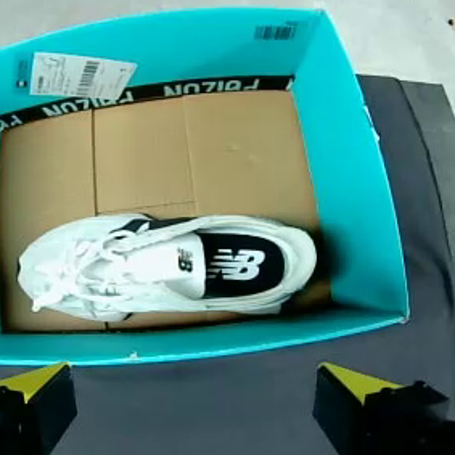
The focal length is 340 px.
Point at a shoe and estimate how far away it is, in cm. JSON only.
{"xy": [105, 267], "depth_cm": 28.8}
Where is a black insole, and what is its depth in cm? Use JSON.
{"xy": [245, 264], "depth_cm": 31.8}
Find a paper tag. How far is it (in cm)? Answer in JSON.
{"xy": [60, 74], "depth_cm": 30.5}
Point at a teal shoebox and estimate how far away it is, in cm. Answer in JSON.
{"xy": [206, 50], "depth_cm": 30.5}
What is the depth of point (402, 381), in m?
0.346
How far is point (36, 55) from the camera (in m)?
0.265
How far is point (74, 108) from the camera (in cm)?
38.1
